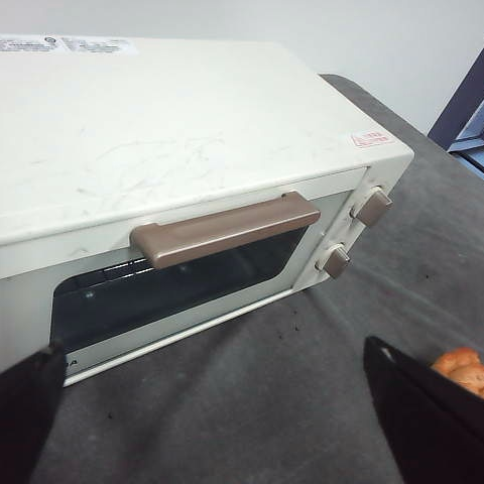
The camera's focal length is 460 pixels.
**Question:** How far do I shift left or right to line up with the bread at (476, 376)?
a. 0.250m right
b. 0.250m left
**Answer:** a.

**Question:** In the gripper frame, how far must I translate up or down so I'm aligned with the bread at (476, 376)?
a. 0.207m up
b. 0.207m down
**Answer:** b.

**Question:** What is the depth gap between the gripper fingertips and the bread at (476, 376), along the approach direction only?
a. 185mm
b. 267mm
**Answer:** b.

